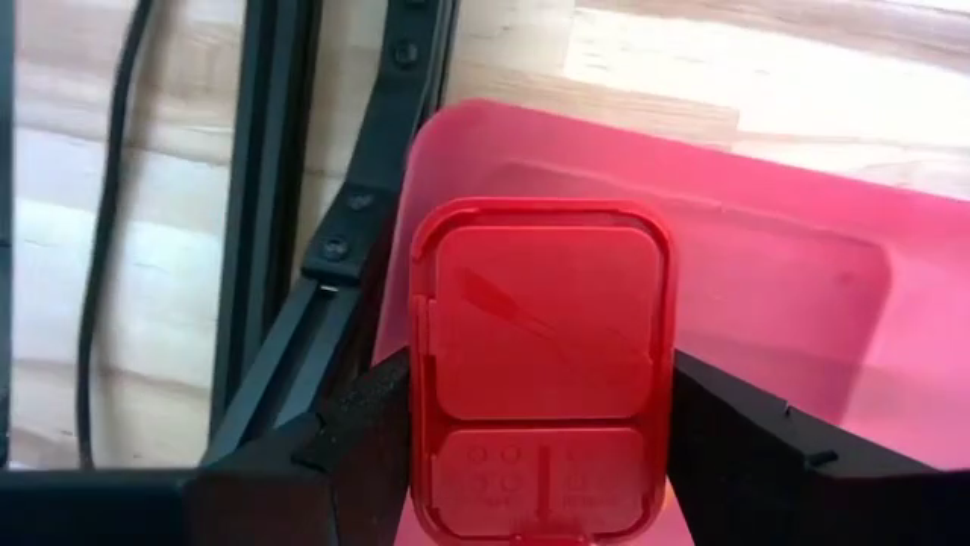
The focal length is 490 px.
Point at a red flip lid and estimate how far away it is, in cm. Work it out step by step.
Pixel: (538, 349)
Endpoints: (411, 372), (670, 372)
Size in pixels = 670 − 411 = 259 px
Actual size ≈ 4.4 cm
Distance = focal length × actual size / size in pixels = 490 × 4.4 / 259 = 8.3 cm
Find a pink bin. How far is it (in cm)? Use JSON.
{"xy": [788, 288], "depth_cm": 19.2}
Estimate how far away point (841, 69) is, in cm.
17.7
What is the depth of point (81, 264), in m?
0.228
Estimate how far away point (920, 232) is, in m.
0.183
